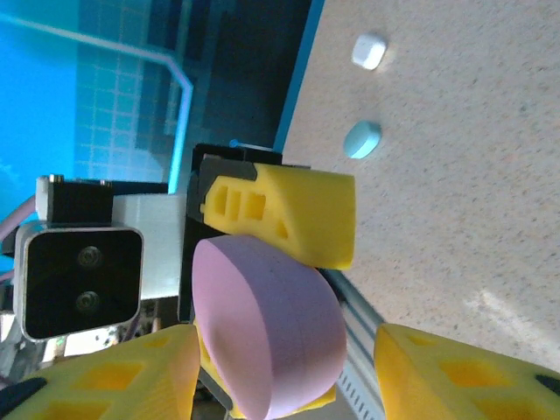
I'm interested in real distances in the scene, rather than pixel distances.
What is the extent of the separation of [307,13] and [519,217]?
0.61 metres

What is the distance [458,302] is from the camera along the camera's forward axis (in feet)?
1.15

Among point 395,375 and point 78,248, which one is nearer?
point 395,375

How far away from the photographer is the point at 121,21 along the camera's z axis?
604 mm

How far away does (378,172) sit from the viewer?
1.554 feet

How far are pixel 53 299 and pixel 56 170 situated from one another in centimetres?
66.6

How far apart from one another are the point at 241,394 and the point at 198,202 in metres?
0.08

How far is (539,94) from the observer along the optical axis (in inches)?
11.72

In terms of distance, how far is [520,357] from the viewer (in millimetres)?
294

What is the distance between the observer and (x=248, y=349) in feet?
0.28

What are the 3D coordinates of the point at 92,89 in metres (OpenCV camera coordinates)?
(-0.353, -0.232, 0.634)

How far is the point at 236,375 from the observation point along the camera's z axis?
0.306 ft

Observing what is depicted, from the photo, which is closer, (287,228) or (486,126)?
(287,228)

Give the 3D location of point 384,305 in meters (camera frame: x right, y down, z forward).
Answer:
(0.133, 0.119, 0.441)

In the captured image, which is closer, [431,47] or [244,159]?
[244,159]

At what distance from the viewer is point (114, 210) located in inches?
6.00

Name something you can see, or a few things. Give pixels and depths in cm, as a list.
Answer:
- tabletop [465,192]: 35.4 cm

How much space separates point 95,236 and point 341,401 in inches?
19.43
